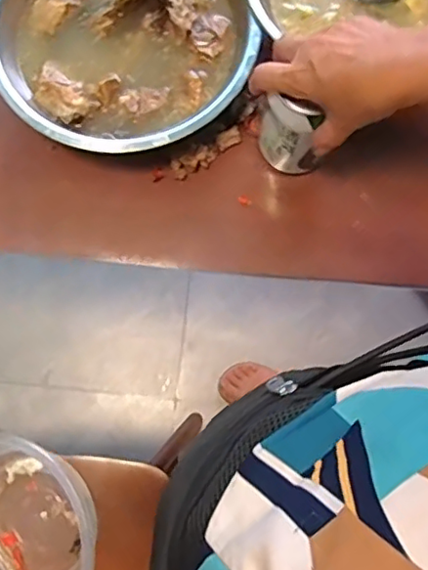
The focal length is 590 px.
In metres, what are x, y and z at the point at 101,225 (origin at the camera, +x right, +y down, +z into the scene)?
(-0.107, -0.057, 0.547)

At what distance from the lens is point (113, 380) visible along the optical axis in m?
1.273

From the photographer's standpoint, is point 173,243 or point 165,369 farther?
point 165,369

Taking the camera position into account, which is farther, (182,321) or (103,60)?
(182,321)

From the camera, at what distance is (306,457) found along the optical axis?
1.017 ft

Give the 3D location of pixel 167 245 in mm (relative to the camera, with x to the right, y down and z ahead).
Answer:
(-44, -37, 547)

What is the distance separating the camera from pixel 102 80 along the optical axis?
0.524 metres

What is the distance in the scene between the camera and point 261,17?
51.2 cm

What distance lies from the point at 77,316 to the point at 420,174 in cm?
91.3

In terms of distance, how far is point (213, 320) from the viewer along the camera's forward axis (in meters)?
1.279

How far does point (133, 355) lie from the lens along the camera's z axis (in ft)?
4.233

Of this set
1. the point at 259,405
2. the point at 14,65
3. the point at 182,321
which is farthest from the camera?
the point at 182,321

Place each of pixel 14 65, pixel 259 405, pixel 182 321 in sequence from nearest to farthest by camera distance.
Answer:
pixel 259 405 → pixel 14 65 → pixel 182 321

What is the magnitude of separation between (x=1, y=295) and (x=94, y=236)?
32.48 inches

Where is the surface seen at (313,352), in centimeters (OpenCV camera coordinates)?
(21.4, 14.4, 129.3)

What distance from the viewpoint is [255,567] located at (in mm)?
266

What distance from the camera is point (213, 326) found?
127.6cm

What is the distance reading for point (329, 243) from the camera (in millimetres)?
542

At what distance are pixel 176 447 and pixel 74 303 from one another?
0.398 metres

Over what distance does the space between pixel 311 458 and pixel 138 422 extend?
0.984 meters

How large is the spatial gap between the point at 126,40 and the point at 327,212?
25.0 centimetres

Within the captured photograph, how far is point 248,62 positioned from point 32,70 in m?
0.206

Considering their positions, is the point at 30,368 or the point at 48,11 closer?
the point at 48,11
